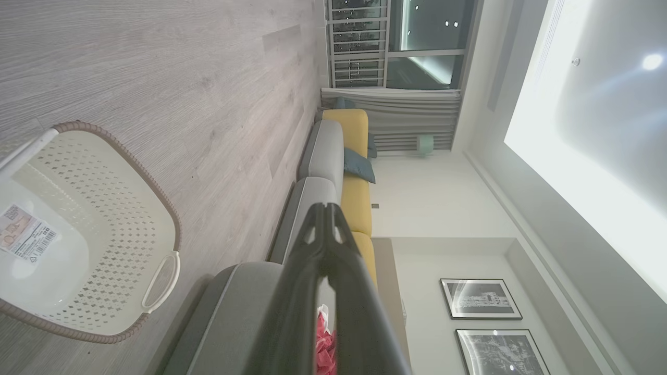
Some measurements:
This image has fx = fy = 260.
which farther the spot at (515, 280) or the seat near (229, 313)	the spot at (515, 280)
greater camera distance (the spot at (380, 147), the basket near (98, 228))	the spot at (380, 147)
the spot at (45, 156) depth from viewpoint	35.4 cm
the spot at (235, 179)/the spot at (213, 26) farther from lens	the spot at (235, 179)
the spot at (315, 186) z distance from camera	198.5 cm
